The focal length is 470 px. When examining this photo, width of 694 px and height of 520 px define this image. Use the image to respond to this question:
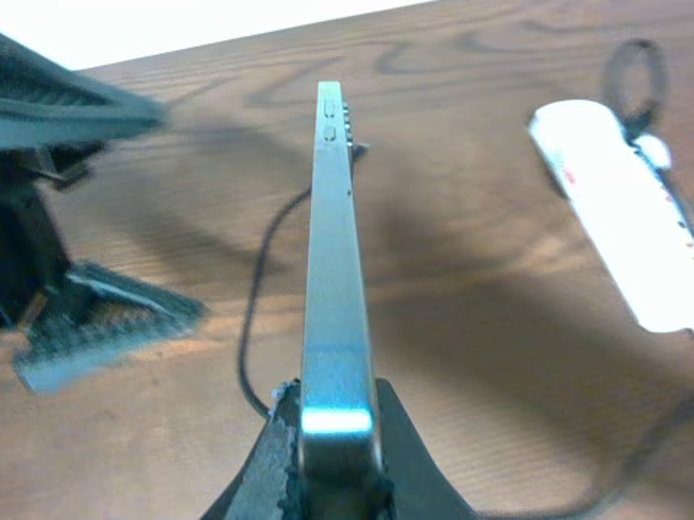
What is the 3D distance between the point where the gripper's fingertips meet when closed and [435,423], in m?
0.256

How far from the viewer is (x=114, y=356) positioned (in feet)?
0.692

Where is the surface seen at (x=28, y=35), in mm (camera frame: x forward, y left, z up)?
(450, 317, 224)

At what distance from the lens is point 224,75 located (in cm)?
51.1

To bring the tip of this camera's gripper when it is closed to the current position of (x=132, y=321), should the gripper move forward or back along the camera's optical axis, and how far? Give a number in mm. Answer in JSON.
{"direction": "forward", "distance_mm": 125}

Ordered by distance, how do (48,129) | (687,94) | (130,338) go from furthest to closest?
1. (687,94)
2. (130,338)
3. (48,129)

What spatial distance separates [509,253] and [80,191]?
0.402 m

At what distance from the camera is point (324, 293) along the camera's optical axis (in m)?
0.086

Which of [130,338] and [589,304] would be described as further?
[589,304]

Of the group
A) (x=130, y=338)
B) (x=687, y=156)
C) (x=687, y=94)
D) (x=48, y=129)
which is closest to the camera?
(x=48, y=129)

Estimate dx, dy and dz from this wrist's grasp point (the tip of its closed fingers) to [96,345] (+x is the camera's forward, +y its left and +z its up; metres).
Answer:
(0.115, 0.111, -0.005)

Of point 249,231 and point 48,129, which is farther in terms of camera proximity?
point 249,231

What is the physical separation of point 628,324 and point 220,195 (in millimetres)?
354

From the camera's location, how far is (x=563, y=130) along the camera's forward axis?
1.326ft

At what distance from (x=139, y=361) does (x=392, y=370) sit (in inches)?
7.74

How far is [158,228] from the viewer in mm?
420

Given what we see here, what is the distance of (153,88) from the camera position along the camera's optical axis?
50.8 centimetres

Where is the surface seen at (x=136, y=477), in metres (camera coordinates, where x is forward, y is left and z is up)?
(0.323, 0.148, -0.153)

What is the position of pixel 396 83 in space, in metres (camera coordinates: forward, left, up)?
(0.489, -0.051, 0.184)

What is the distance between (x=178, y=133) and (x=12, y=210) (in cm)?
30.5

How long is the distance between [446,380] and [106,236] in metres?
0.321

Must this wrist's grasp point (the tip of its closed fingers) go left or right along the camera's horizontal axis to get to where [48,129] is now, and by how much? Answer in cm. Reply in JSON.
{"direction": "left", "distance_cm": 9.0}

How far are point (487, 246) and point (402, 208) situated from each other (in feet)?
0.259

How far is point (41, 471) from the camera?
327 millimetres

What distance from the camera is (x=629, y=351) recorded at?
13.59 inches

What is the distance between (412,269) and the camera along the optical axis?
38.7 cm

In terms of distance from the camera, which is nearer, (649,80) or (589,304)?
(589,304)
